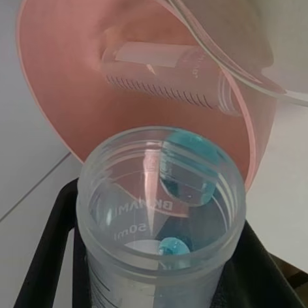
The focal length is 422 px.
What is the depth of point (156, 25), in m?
0.248
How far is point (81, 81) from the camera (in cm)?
27.5
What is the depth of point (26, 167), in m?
0.406
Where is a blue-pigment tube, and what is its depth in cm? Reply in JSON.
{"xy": [155, 261], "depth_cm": 8.5}
